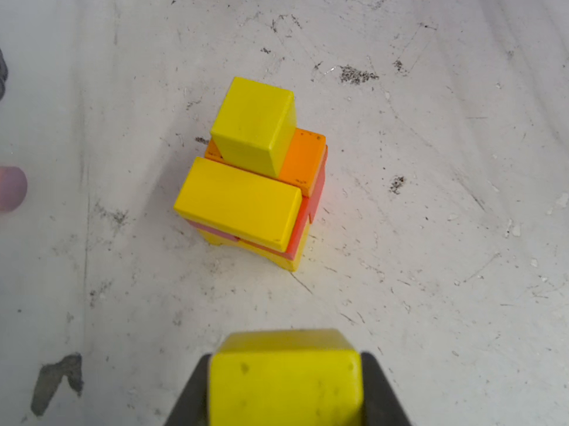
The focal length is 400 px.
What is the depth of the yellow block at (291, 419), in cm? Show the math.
Physical size ≈ 2.8 cm
Edges: (208, 419), (361, 419)
Size in the image = 361 - 208 = 153 px
Depth = focal length × physical size / size in the image = 400 × 2.8 / 153 = 7.3 cm
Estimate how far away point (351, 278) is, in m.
0.23
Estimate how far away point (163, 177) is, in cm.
26.7
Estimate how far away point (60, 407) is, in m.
0.21
